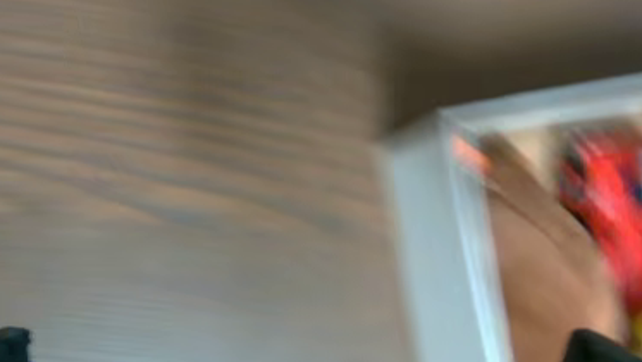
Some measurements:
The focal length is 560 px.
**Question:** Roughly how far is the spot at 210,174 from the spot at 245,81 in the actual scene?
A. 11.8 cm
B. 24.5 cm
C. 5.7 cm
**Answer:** C

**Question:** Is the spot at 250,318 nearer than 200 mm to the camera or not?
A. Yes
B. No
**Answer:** B

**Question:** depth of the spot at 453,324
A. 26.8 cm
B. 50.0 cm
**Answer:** A

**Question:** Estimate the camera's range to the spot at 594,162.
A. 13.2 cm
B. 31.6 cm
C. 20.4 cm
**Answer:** B

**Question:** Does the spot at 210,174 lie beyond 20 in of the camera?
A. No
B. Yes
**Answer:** A

